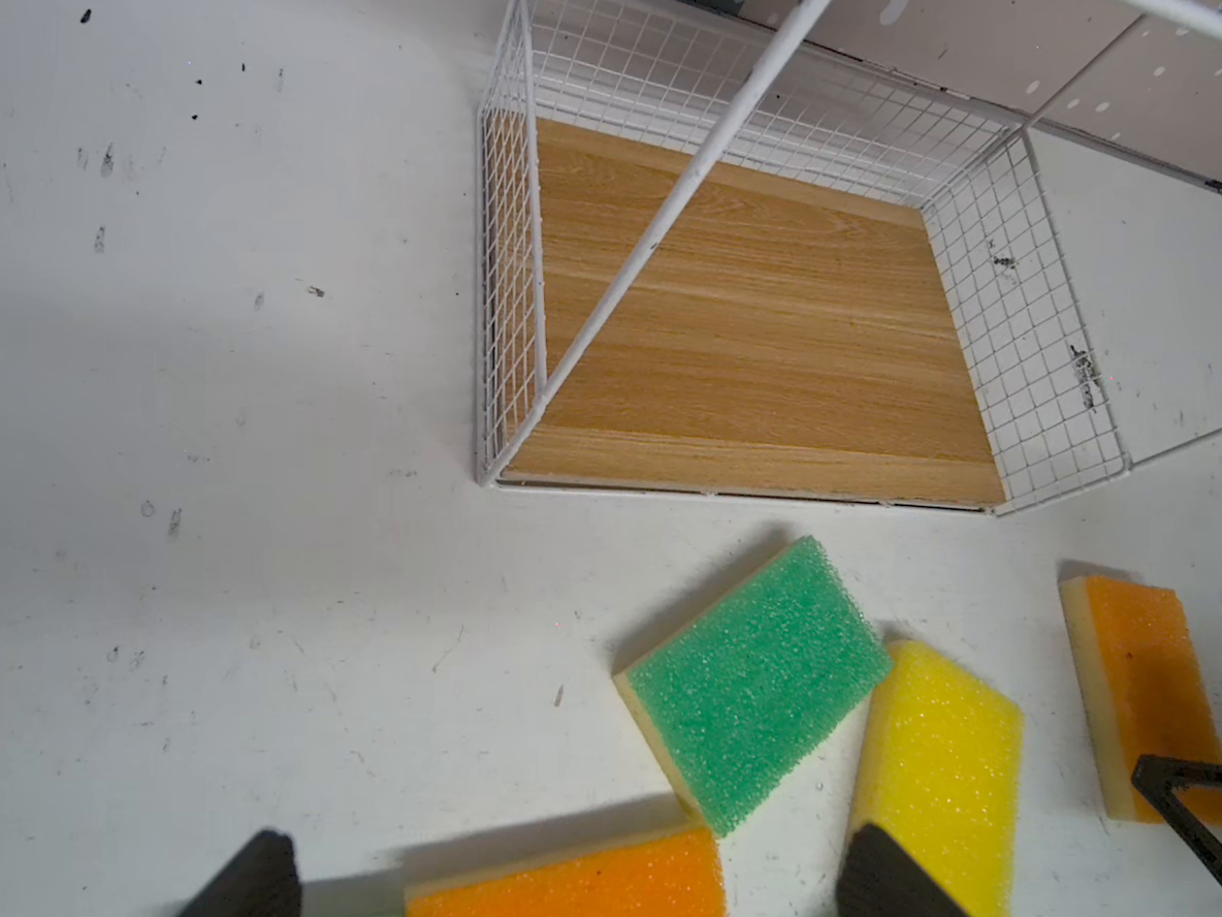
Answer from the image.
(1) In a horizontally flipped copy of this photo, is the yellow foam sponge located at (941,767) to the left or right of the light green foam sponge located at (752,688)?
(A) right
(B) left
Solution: (B) left
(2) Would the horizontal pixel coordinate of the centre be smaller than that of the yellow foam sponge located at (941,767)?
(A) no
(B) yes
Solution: (B) yes
